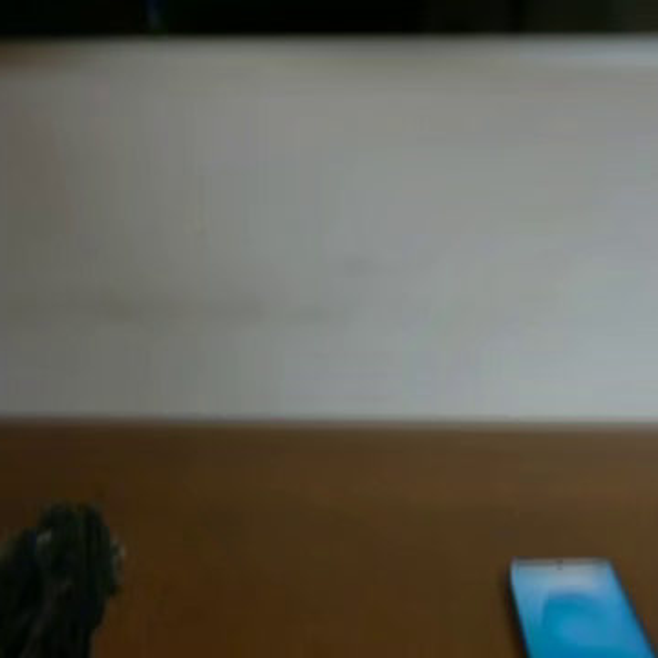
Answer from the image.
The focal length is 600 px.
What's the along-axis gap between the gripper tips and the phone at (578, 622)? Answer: The forward offset of the phone at (578, 622) from the gripper's fingertips along the approach axis is 0.19 m.
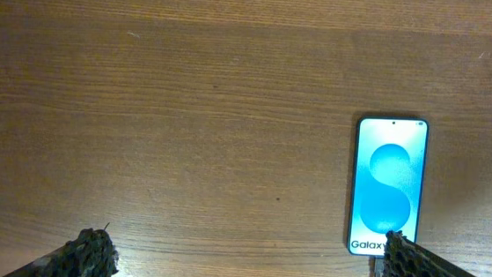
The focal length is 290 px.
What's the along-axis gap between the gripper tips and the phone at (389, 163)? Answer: The forward offset of the phone at (389, 163) from the gripper's fingertips along the approach axis is 0.21 m.
